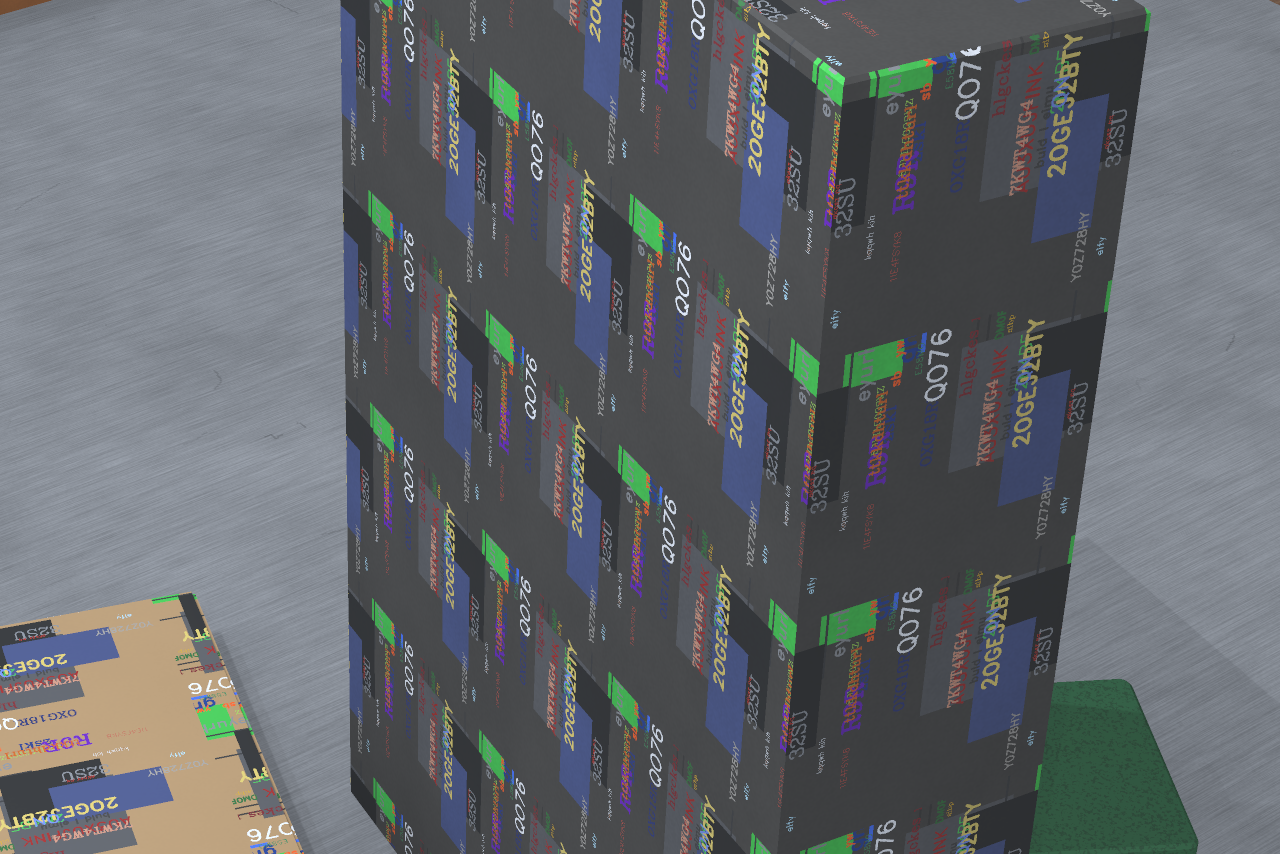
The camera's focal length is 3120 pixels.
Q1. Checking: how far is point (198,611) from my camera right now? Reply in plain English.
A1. From where the picture was taken, point (198,611) is about 81.8 cm away.

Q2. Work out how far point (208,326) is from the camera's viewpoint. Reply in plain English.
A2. Looking through the camera, point (208,326) is about 96.7 cm away.

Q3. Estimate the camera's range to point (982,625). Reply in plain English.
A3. From where the picture was taken, point (982,625) is about 57.9 cm away.

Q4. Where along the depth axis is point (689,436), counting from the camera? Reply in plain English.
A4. The z-distance from the camera to point (689,436) is 57.1 cm.

